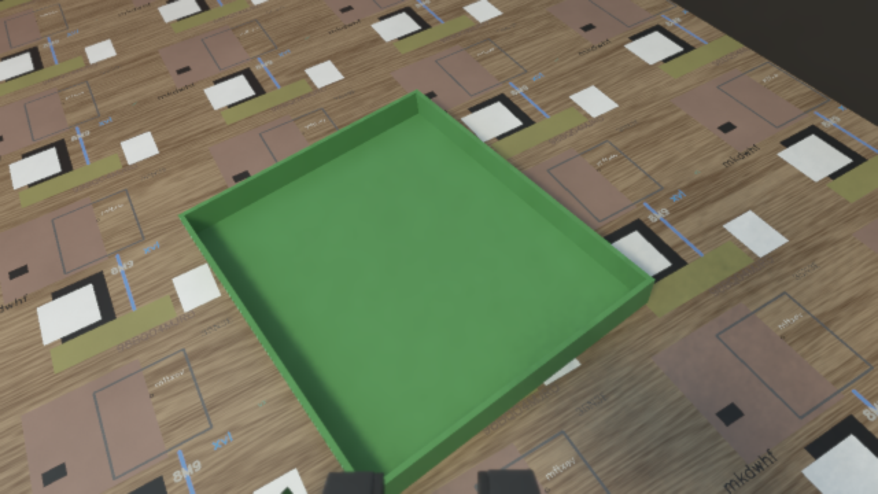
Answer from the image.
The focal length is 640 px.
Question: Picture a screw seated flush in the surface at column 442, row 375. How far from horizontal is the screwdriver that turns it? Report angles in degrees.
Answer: 90

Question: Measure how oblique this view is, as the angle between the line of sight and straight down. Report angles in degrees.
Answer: 39

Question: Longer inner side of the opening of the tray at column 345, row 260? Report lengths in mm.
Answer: 216

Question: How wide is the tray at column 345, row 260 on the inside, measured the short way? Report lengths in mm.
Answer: 181

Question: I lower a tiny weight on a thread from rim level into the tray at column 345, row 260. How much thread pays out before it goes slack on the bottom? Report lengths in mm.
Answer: 19

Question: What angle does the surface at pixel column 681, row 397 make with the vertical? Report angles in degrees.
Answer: 90

